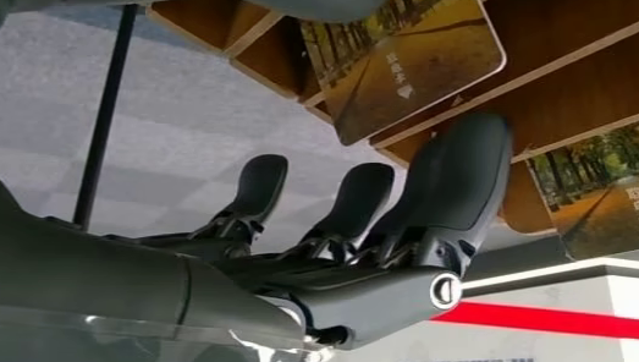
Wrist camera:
**Question:** How far from the camera would you say the surface at (512, 215) is?
A: 253 millimetres
B: 179 millimetres
C: 126 millimetres
**Answer:** B

**Question:** How far is the surface at (528, 182) from me, looking through this camera?
A: 178 millimetres
B: 120 millimetres
**Answer:** A

**Question:** Which is nearer to the camera, would you say: the surface at (468, 71) or the surface at (340, 48)?
A: the surface at (468, 71)
B: the surface at (340, 48)
**Answer:** A

**Question:** Could you work out the distance between the surface at (512, 215) and the surface at (468, 71)?
A: 82 millimetres
B: 18 millimetres
C: 50 millimetres
D: 30 millimetres
**Answer:** A

